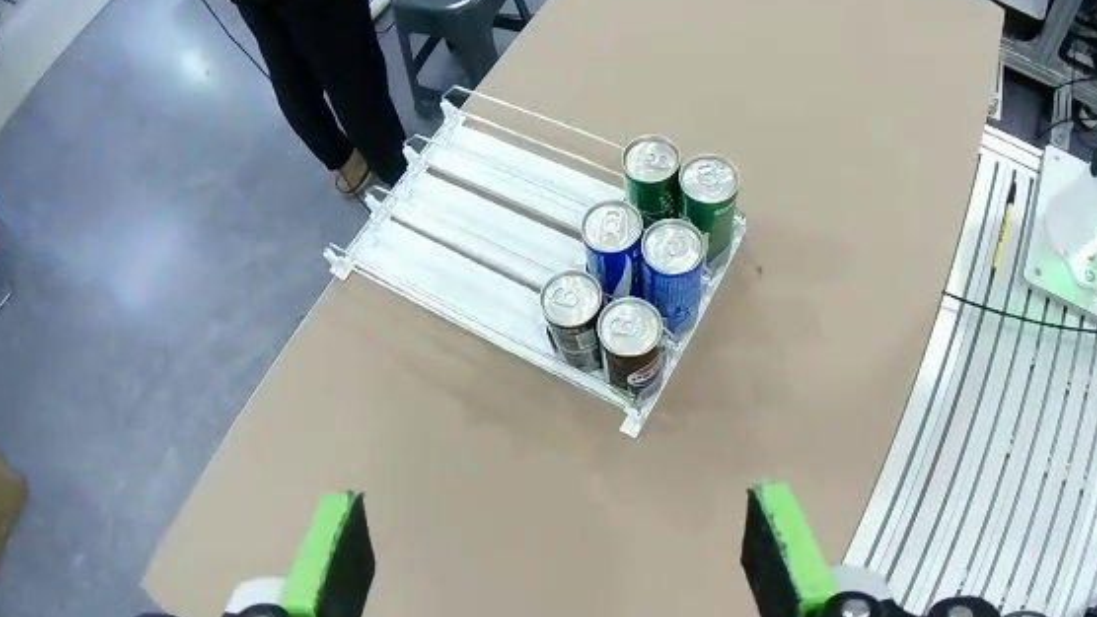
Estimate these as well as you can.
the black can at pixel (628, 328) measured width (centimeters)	4.7
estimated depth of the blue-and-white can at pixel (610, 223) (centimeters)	58.5
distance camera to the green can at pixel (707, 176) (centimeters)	59.6
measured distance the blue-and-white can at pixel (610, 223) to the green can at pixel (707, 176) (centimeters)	9.5
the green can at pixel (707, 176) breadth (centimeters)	4.5
